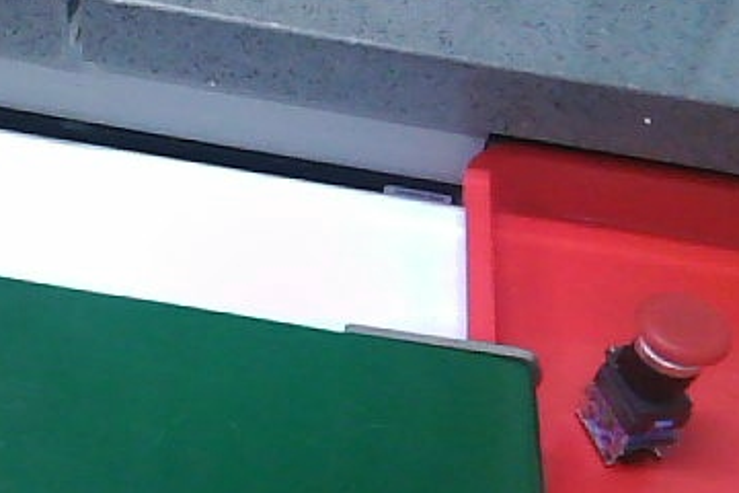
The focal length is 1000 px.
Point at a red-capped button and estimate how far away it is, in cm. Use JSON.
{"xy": [682, 339], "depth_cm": 39.0}
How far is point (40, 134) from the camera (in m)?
0.553
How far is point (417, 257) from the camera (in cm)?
51.9
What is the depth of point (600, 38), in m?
0.502
